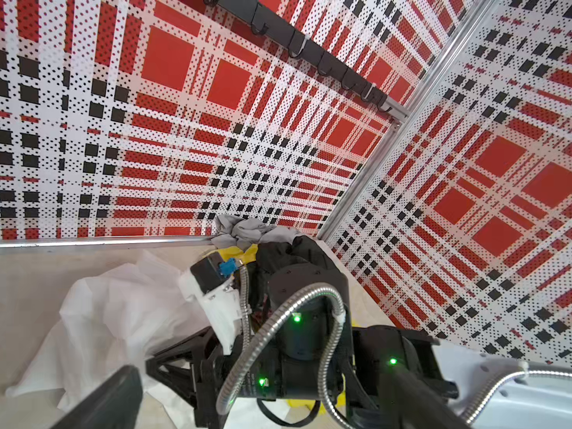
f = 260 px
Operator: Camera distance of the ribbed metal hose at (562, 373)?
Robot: 216 millimetres.
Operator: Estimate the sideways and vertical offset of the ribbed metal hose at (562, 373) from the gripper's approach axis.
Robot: 254 millimetres to the right, 109 millimetres down.
